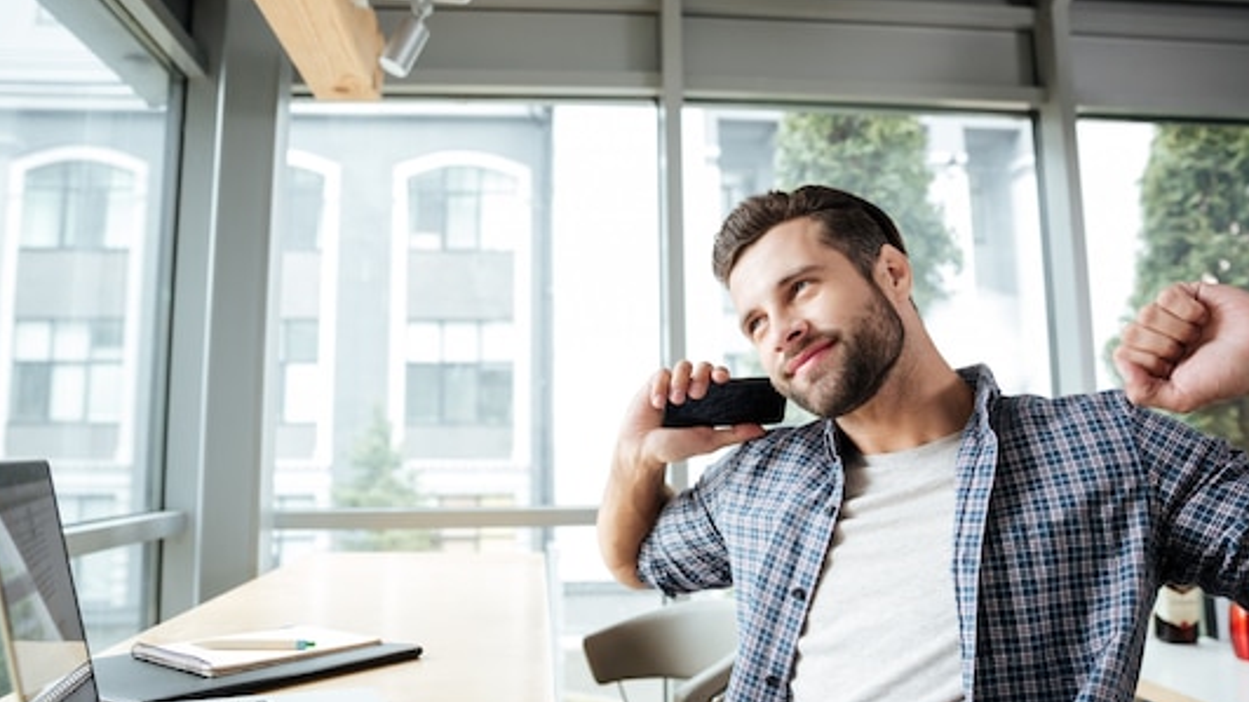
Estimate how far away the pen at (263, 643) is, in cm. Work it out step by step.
Opposite edges: (197, 643), (316, 643)
True span parallel to the image plane ~ 18.5 cm
Span in the image = 316 - 197 = 119 px
Focal length ~ 980 px
Distance from the camera = focal length * true span / span in the image = 980 * 18.5 / 119 = 152.4 cm
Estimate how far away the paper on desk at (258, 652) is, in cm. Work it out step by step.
Opposite edges: (145, 660), (381, 638)
True span parallel to the image plane ~ 36.1 cm
Span in the image = sqrt((381 - 145)**2 + (660 - 638)**2) = 237 px
Distance from the camera = focal length * true span / span in the image = 980 * 36.1 / 237 = 149.3 cm
